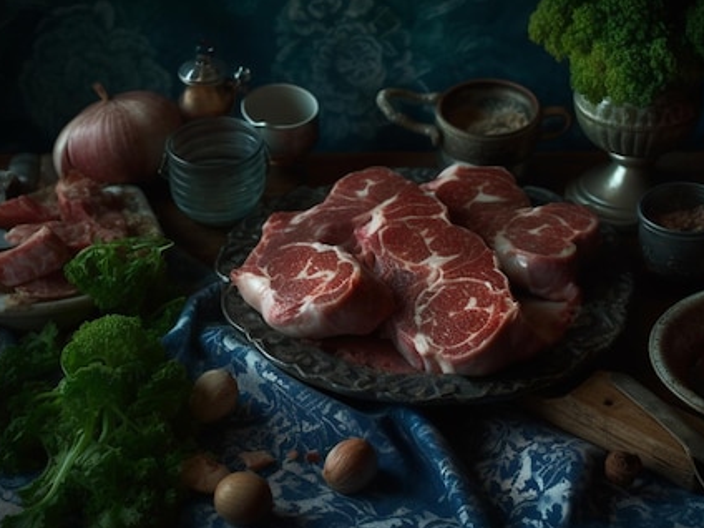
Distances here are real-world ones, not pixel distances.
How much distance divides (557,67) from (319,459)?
1158 mm

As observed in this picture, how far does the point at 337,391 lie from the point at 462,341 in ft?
0.68

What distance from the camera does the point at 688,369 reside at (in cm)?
195

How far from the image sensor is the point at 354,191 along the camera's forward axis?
7.46 feet

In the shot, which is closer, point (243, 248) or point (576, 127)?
point (243, 248)

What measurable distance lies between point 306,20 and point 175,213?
0.52 metres

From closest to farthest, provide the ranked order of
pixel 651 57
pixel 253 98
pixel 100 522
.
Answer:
1. pixel 100 522
2. pixel 651 57
3. pixel 253 98

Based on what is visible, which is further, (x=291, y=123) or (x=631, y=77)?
(x=291, y=123)

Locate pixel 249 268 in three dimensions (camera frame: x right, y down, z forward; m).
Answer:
(-0.17, 0.01, 2.10)

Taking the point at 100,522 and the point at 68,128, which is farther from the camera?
the point at 68,128

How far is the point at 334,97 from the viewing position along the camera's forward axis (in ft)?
8.92

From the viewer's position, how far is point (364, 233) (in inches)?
84.0

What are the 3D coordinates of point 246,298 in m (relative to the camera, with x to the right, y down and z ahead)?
(-0.18, 0.06, 2.08)

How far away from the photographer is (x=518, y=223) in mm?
2149

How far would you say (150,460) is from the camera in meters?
1.75

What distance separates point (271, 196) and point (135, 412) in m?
0.75

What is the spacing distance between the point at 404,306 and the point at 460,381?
6.8 inches

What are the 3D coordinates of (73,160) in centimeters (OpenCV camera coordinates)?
(-54, -20, 242)

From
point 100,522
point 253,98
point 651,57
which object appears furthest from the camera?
point 253,98

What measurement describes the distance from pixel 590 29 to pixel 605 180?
1.15 ft

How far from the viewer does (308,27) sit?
2623 mm

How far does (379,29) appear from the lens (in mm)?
2620

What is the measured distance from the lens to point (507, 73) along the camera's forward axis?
2.66 metres
